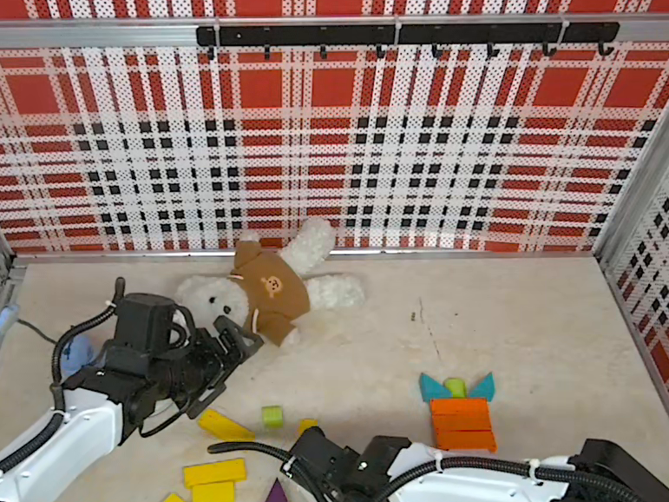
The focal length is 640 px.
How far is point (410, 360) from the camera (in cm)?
109.2
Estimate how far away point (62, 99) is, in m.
1.017
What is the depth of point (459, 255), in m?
1.302
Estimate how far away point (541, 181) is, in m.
1.163
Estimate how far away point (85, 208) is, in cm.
120.0
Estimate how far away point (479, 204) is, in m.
1.216
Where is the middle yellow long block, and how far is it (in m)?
(223, 472), 0.950 m
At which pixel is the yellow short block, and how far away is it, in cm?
(206, 495), 91.5 cm
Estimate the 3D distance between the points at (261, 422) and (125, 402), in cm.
39.9
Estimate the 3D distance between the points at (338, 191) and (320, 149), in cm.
10.6
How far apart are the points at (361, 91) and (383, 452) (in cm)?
61.9
